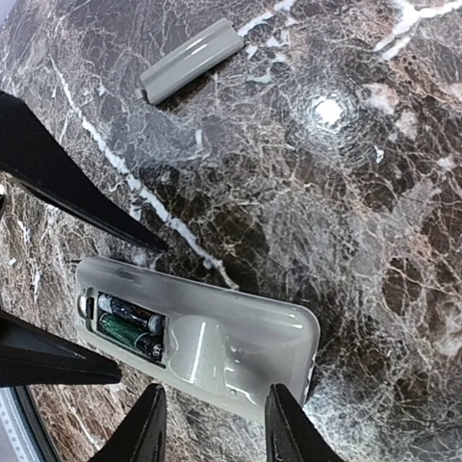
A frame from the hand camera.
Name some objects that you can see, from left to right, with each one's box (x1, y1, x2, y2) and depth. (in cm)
gray plastic case: [75, 257, 320, 424], 10.8 cm
green battery: [97, 313, 163, 361], 13.6 cm
black battery: [97, 293, 165, 335], 13.2 cm
gray plastic case: [141, 18, 244, 105], 14.2 cm

